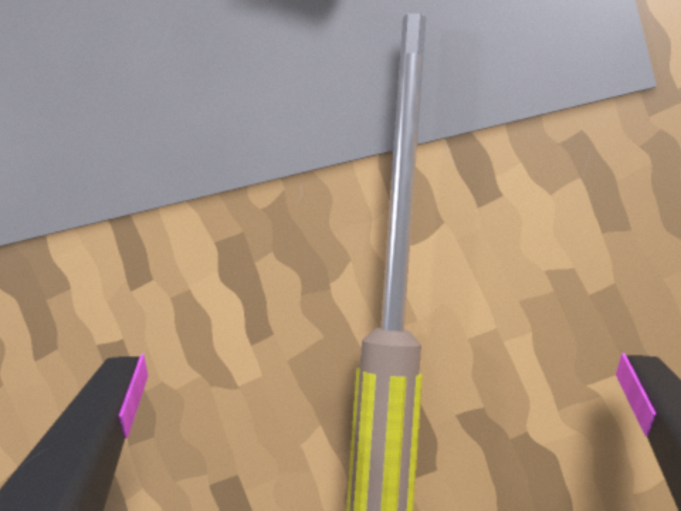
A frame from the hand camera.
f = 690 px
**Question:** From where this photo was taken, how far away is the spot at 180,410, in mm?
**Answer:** 182 mm from the camera.

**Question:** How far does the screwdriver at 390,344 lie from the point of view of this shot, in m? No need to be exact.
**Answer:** I'd say 0.16 m.

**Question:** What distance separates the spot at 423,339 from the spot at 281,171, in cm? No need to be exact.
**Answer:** roughly 6 cm

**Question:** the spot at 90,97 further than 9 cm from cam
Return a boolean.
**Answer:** true

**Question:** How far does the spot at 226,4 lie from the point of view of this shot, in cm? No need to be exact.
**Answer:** Maybe 18 cm.

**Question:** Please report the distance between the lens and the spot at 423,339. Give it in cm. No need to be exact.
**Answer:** Roughly 17 cm from the viewpoint.

